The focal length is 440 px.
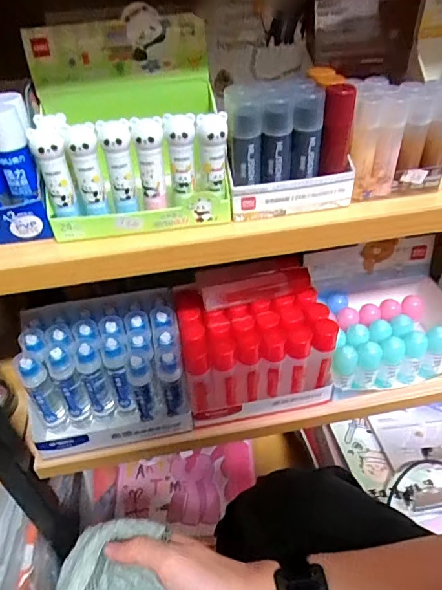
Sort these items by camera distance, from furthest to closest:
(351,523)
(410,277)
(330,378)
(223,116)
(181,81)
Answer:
(410,277) → (330,378) → (351,523) → (181,81) → (223,116)

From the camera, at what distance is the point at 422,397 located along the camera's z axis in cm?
56.5

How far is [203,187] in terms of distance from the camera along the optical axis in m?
0.35

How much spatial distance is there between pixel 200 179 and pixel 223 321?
0.684ft

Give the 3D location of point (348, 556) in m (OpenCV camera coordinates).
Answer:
(0.094, 0.193, 0.325)

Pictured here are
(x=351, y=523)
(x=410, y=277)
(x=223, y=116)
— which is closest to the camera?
(x=223, y=116)

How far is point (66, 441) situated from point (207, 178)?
342mm

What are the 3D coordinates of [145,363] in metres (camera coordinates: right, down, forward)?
(-0.078, 0.071, 0.458)

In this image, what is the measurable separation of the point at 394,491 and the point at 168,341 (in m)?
0.44

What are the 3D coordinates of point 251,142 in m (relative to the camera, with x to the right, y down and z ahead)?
(0.022, -0.114, 0.328)

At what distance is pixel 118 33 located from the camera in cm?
34.8

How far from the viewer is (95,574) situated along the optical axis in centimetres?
32.5

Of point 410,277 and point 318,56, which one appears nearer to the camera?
point 318,56

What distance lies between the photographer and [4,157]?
0.32 meters

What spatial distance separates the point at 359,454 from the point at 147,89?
2.061 feet

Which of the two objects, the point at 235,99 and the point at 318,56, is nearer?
the point at 235,99

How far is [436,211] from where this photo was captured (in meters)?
0.37

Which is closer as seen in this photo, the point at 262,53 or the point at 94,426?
the point at 262,53

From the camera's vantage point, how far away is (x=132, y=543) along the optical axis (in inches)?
12.74

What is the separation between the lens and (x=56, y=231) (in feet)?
1.14

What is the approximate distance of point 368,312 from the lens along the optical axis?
575mm

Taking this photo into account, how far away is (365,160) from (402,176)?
3.7 centimetres

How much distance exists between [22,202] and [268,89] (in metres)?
0.20
